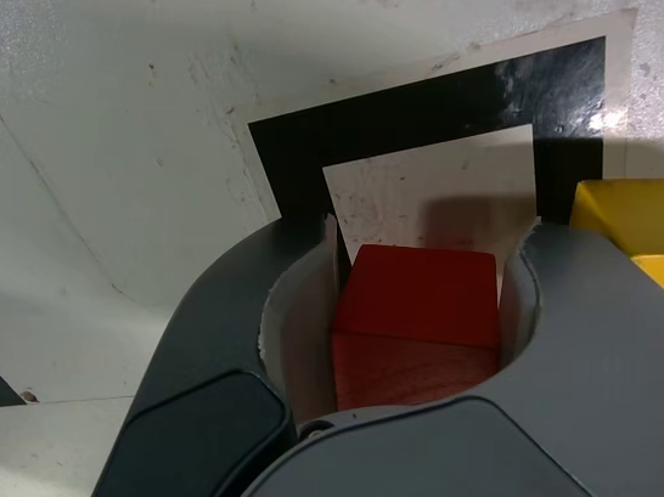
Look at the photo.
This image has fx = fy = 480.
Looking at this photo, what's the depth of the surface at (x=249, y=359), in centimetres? 7.5
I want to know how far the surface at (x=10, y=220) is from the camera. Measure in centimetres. 17.7
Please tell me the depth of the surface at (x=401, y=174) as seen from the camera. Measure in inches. 5.7
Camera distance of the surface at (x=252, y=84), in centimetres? 13.8
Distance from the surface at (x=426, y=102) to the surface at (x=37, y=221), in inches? 5.7
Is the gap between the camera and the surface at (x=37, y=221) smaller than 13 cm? no
